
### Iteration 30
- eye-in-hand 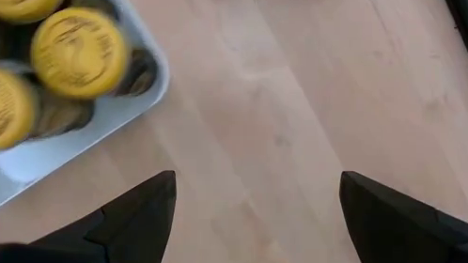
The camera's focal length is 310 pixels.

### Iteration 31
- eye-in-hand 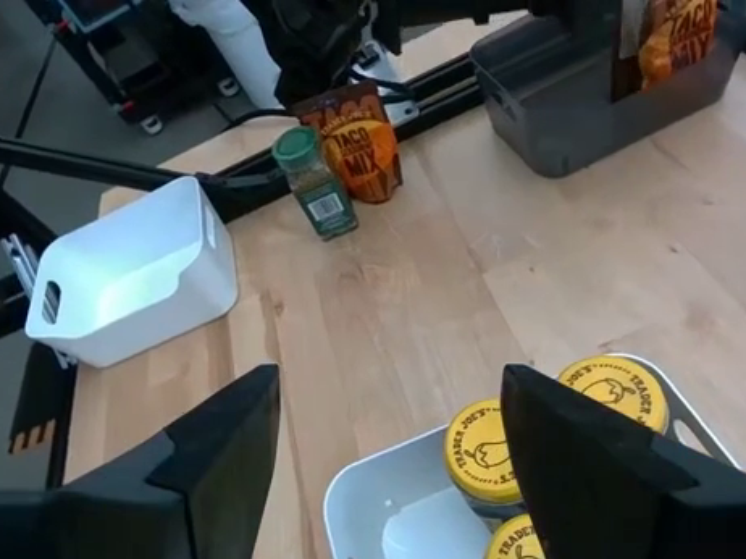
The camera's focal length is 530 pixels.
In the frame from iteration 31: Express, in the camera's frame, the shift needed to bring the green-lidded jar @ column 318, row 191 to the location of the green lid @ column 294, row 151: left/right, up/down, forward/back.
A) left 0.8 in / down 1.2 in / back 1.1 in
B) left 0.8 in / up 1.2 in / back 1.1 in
B
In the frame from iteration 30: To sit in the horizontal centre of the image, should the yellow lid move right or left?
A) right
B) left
A
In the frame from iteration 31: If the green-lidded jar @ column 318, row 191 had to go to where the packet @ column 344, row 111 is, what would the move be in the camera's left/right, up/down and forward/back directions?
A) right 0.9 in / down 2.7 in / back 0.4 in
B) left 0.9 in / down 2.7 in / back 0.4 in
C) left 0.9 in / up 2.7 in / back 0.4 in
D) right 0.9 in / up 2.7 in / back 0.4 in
D
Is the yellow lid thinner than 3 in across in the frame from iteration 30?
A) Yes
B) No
A
